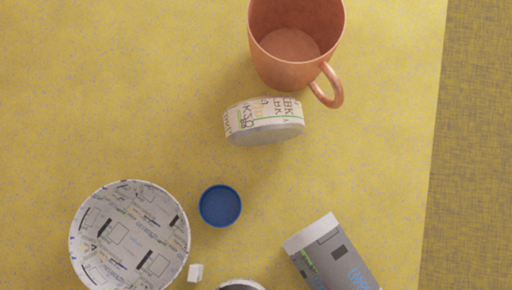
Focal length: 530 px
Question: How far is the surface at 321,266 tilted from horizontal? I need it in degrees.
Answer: 22°

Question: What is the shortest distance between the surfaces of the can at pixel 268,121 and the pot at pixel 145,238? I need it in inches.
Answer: 3 inches

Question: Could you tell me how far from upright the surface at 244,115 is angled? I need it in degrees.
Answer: 61°

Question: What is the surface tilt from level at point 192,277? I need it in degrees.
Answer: 0°

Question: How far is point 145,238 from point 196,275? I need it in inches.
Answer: 4 inches

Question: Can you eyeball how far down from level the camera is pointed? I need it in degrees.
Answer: 79°

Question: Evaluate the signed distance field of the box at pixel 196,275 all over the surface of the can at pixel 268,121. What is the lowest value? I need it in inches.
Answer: 5 inches

